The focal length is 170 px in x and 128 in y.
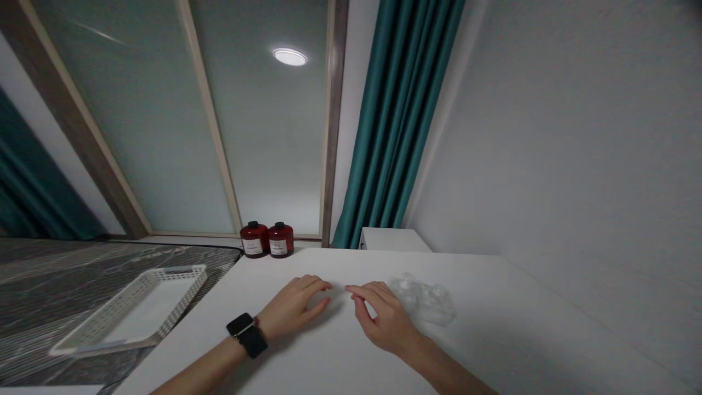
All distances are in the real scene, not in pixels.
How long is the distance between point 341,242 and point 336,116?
128.5cm

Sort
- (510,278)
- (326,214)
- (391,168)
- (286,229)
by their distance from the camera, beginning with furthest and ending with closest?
(326,214) → (391,168) → (510,278) → (286,229)

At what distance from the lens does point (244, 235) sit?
50.8 centimetres

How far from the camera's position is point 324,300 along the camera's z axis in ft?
1.080

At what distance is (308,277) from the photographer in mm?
364

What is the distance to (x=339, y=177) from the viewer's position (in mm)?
1247

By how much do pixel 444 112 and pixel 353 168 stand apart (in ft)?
2.398

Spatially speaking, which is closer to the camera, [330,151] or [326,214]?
[330,151]

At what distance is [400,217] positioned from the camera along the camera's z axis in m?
1.361

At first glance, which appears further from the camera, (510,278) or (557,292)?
(510,278)

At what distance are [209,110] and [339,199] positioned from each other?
3.834 ft

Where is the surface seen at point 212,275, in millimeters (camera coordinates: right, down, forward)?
(-536, 389, 672)

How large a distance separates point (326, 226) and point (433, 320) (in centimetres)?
119.4

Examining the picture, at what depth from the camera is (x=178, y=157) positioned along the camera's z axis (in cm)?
137.5

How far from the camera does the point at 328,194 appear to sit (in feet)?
4.519

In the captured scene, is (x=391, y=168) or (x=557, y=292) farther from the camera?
(x=391, y=168)

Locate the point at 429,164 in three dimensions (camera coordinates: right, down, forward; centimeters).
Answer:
(57.7, -34.5, 125.9)

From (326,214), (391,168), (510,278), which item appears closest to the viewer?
(510,278)

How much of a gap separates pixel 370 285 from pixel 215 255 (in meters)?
0.836

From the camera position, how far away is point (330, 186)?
1331mm

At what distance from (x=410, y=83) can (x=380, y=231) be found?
111.4cm

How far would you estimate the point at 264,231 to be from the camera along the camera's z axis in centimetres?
51.8

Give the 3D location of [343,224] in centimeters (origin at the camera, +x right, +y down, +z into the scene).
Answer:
(-5.6, 26.6, 141.4)
